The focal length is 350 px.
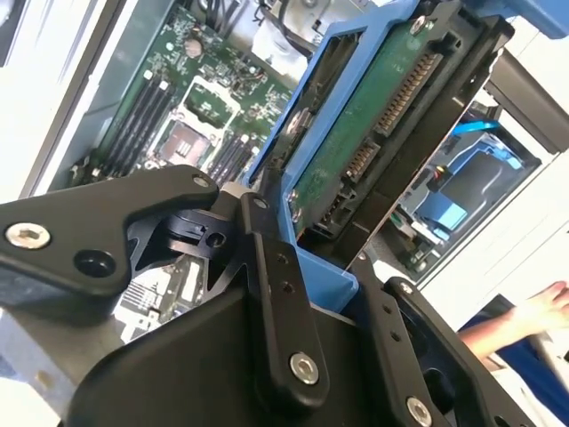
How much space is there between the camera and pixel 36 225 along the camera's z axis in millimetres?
68

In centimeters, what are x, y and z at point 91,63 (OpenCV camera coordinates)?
(-16.6, -12.8, 30.1)

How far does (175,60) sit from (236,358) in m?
0.444

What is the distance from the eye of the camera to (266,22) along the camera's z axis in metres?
0.350

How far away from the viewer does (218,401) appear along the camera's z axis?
61 mm

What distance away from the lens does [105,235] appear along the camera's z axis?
0.074 meters

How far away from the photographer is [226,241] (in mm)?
112

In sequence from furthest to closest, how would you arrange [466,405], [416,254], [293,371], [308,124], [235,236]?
1. [416,254]
2. [308,124]
3. [235,236]
4. [466,405]
5. [293,371]

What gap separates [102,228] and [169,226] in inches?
1.15

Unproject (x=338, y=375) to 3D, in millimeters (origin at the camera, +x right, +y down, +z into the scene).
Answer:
(12, 37, 79)

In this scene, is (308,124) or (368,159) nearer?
(368,159)

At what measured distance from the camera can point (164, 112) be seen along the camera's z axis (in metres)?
0.460

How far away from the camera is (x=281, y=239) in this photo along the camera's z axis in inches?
4.23

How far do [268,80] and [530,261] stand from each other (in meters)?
0.598

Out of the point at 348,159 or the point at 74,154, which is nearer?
the point at 348,159

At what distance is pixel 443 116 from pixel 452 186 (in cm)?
37.7

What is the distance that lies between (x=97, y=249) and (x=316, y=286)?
65 mm

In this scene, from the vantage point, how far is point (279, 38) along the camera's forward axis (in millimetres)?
357

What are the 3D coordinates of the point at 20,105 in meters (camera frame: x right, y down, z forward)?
(-0.356, -0.144, 0.471)

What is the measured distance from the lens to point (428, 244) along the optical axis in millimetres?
430

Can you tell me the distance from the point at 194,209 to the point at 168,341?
45 mm

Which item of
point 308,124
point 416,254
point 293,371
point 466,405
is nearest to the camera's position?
point 293,371

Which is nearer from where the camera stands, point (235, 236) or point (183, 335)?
point (183, 335)
